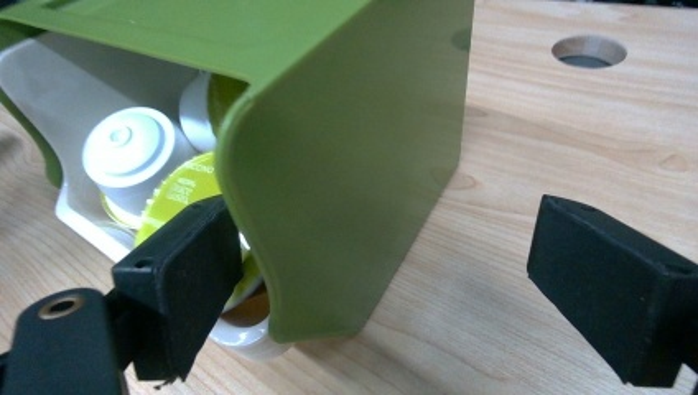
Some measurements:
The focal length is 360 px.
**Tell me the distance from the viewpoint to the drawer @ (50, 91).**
0.145 metres.

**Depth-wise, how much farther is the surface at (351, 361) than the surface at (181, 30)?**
0.062 metres.

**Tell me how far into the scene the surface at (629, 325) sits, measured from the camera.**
0.067 metres.

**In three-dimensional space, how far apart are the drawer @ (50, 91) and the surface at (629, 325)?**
0.203 metres.

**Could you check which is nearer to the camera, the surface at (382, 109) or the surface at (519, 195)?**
The surface at (382, 109).

